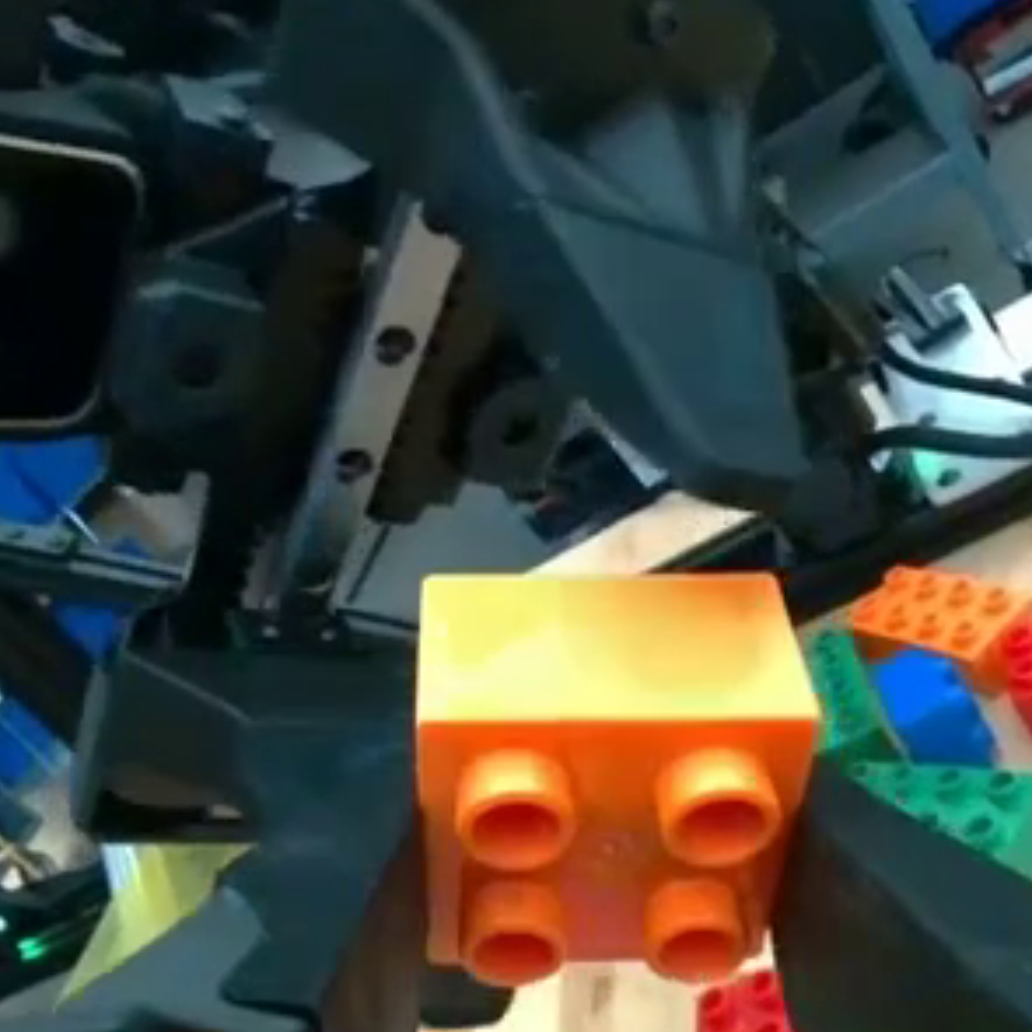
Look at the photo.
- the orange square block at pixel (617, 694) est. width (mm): 31
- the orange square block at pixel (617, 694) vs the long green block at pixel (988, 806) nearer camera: orange square block
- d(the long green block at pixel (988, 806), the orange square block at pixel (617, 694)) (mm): 261
